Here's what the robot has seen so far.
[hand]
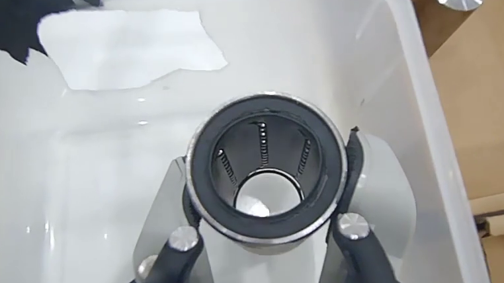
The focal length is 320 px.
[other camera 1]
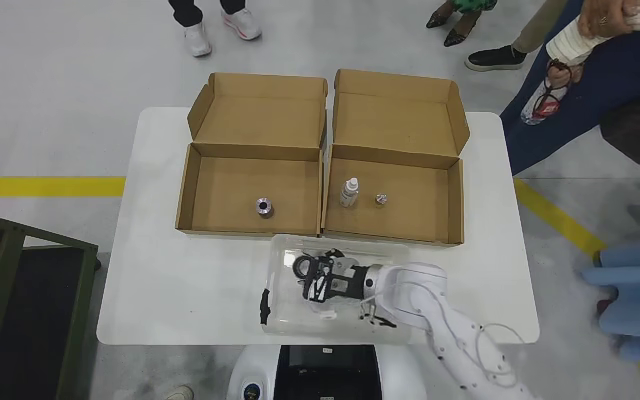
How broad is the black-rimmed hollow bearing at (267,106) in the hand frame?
2.0 inches
